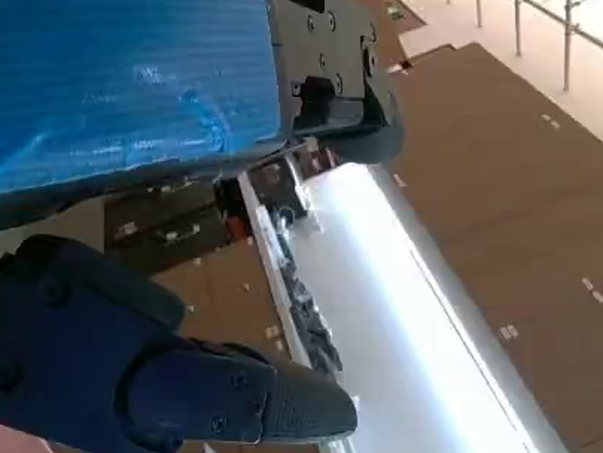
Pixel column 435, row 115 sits 294.0 centimeters from the camera.
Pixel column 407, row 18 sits 410.2 centimeters from the camera.
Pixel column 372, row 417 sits 215.1 centimeters from the camera.
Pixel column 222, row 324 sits 232.1 centimeters from the camera.
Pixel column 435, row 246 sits 240.1 centimeters from the camera.
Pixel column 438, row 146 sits 277.3 centimeters from the camera.
